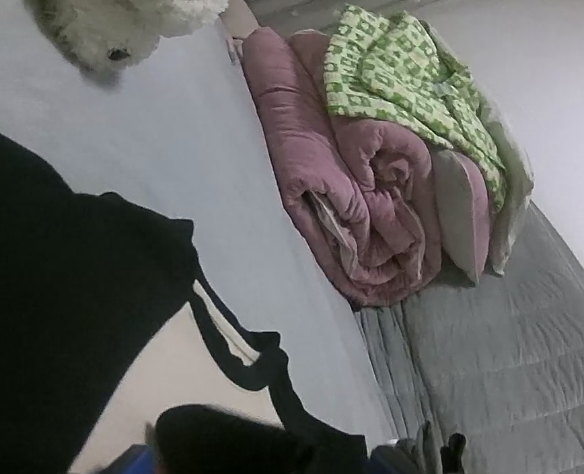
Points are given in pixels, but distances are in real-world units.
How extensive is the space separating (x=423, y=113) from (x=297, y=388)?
70.6 cm

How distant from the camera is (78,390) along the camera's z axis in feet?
0.511

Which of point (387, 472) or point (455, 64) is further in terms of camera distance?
point (455, 64)

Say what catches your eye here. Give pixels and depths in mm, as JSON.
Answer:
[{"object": "grey bed", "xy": [165, 130], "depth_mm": 413}, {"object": "green patterned blanket", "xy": [400, 58], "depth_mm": 1103}]

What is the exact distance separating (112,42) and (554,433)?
44.31 inches

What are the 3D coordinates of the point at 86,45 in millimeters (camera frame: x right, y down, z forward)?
(-124, -125, 280)

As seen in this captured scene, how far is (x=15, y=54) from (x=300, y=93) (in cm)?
87.7

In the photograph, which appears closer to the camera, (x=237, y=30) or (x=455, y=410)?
(x=455, y=410)

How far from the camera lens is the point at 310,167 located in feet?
3.006

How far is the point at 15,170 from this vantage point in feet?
0.568

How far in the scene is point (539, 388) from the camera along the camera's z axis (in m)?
1.044

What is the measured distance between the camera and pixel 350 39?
1098mm

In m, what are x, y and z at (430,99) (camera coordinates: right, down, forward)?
(0.312, -0.320, 1.082)

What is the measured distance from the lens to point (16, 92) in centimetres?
20.4

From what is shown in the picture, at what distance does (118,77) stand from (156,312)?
0.684 feet

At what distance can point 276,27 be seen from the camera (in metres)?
2.252

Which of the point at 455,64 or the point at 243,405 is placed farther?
the point at 455,64

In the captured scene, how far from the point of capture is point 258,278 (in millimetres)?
511
